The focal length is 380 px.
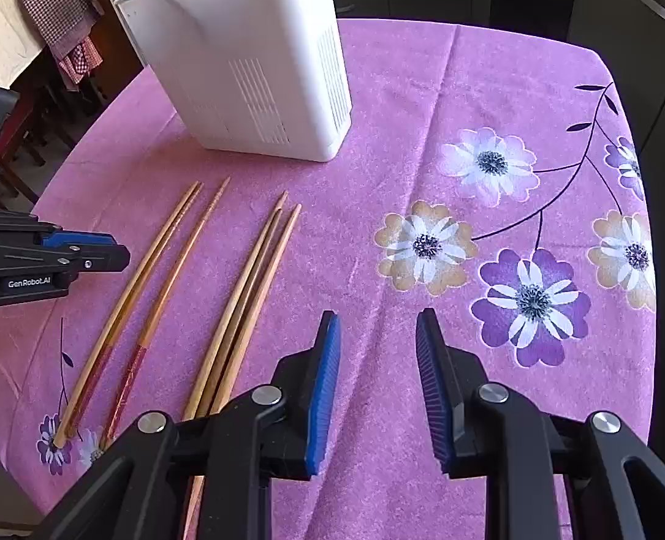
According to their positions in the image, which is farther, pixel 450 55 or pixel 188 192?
pixel 450 55

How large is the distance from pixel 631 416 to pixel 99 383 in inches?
13.20

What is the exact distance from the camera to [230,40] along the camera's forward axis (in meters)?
0.185

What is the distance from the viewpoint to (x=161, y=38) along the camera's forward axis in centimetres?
19.6

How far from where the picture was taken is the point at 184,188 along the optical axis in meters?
0.291

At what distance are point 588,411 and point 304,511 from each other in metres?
0.157

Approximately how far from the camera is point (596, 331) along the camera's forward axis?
0.571 feet

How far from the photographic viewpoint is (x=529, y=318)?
0.618 feet

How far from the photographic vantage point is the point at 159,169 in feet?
1.021

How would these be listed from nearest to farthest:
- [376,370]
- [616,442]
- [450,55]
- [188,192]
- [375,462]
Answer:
[616,442] < [375,462] < [376,370] < [188,192] < [450,55]

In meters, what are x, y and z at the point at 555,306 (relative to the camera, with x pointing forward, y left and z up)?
(0.187, -0.126, -0.023)

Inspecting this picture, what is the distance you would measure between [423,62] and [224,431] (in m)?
0.348

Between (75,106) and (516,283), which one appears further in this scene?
(75,106)

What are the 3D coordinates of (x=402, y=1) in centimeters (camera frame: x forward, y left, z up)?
(140.2, -29.6, 123.8)

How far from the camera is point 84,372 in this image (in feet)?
0.748

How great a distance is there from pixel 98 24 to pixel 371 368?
1.447 m

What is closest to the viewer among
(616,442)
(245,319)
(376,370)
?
(616,442)

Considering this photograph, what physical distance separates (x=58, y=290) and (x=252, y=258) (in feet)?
0.406

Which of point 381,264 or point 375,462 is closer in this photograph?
point 375,462

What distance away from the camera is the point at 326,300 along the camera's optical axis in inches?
8.67

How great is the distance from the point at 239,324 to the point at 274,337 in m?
0.024

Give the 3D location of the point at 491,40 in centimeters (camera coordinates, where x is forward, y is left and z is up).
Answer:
(31.5, -16.2, 23.8)

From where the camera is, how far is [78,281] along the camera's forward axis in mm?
270
